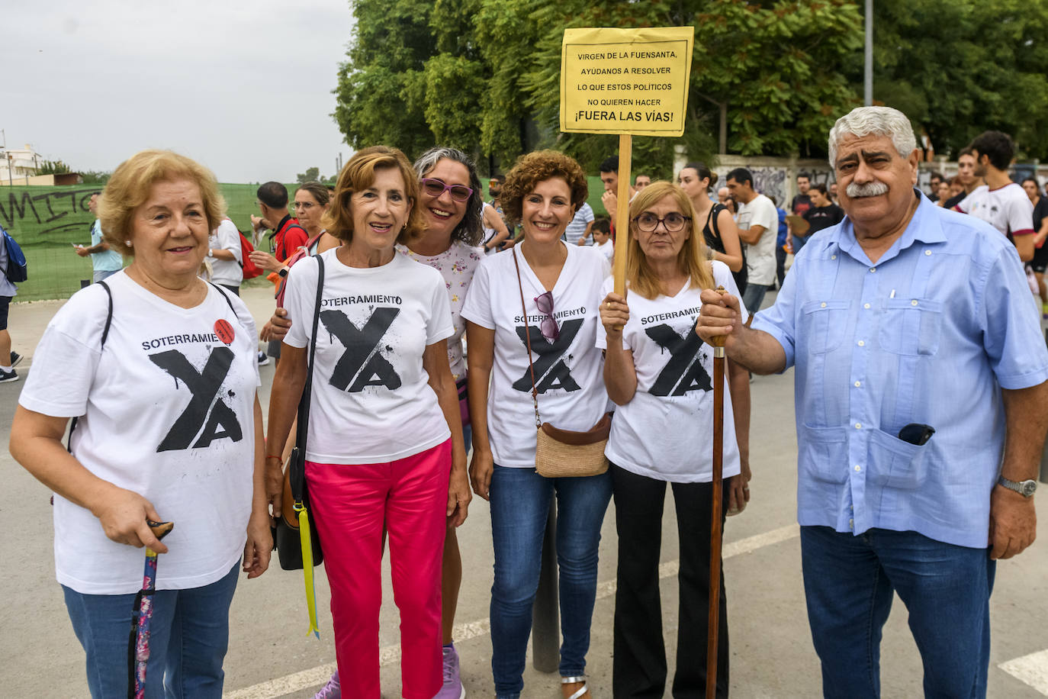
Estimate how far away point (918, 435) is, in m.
2.166
